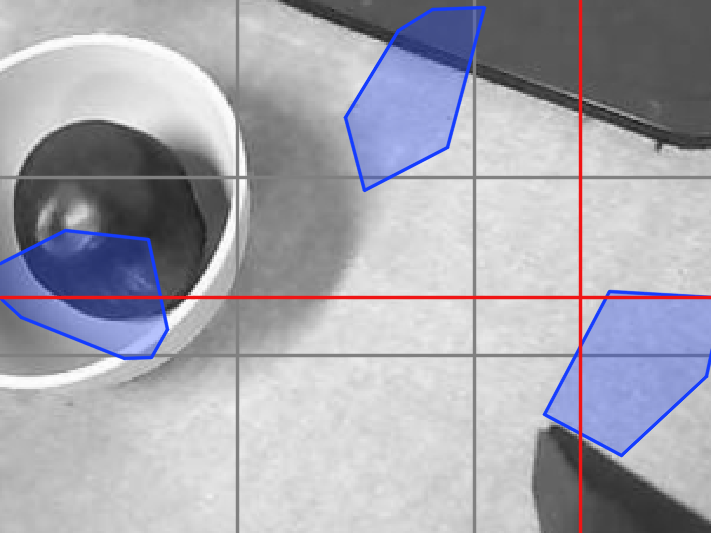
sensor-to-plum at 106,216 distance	314 mm
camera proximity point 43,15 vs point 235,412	point 235,412
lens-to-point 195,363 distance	353 mm
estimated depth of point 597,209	348 mm
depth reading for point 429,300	346 mm
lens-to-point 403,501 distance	325 mm
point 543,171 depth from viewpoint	355 mm
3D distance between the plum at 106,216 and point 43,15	147 mm
